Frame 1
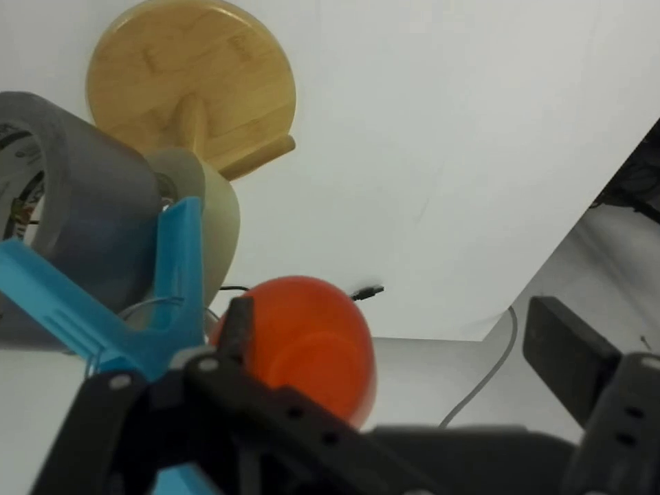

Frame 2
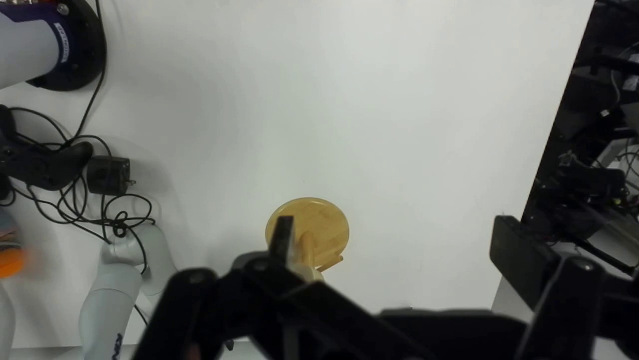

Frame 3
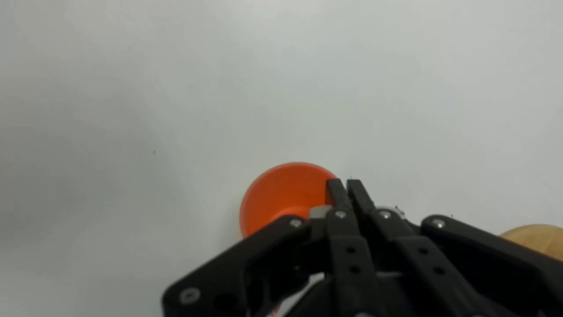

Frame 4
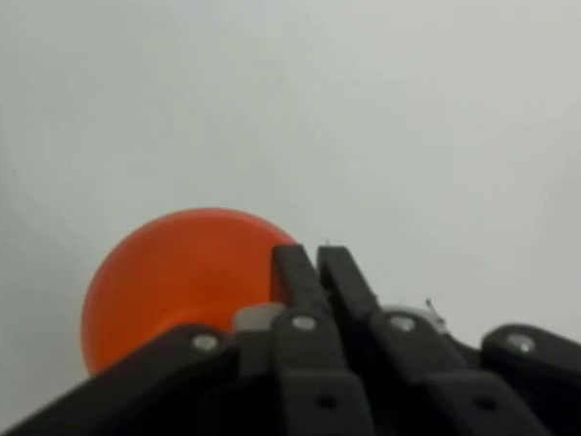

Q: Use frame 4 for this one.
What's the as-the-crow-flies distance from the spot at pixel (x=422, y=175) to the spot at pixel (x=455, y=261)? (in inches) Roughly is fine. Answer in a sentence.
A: In the real scene, the spot at pixel (x=422, y=175) and the spot at pixel (x=455, y=261) are separated by 2 in, point to point.
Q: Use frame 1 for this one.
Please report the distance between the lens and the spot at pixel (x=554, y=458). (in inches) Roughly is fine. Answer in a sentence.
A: The estimated depth of the spot at pixel (x=554, y=458) from the camera is 4 in.
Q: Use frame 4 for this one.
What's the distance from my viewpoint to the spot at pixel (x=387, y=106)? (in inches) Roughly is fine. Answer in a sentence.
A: Measured from the camera, the spot at pixel (x=387, y=106) is 14 in away.
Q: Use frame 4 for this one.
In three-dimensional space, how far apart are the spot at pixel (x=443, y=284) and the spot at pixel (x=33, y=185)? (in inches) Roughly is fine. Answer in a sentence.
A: The direct distance between the spot at pixel (x=443, y=284) and the spot at pixel (x=33, y=185) works out to 9 in.
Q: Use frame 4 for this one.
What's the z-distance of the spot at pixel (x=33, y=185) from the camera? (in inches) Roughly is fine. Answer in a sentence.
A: The camera sees the spot at pixel (x=33, y=185) at a depth of 13 in.
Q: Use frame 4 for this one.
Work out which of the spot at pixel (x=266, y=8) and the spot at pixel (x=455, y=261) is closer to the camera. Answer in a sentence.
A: Between the spot at pixel (x=266, y=8) and the spot at pixel (x=455, y=261), the one that comes first in depth is the spot at pixel (x=266, y=8).
